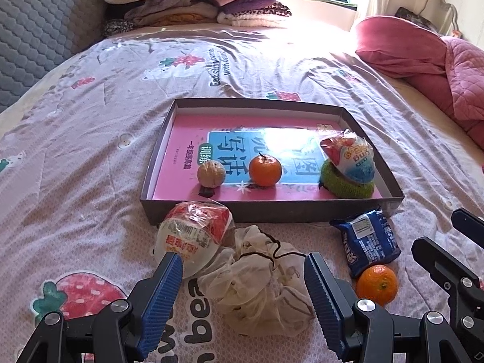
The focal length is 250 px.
If the cream drawstring pouch were pushed sideways until it fit snugly against the green scrubber, which way would it travel in the photo, right or left? -> right
Which half of the frame is the better place to drop a tool that must not touch the wrapped snack, left or right? -> left
Always grabbing the rightmost remaining item in view, which of the green scrubber or the cream drawstring pouch gets picked second? -> the cream drawstring pouch
In a y-up frame laid over the photo, is the y component of the offset vector from the cream drawstring pouch toward the green scrubber positive or negative? -> positive
If the image is turned a quarter turn counterclockwise, does the walnut end up higher or lower than the wrapped snack? -> lower
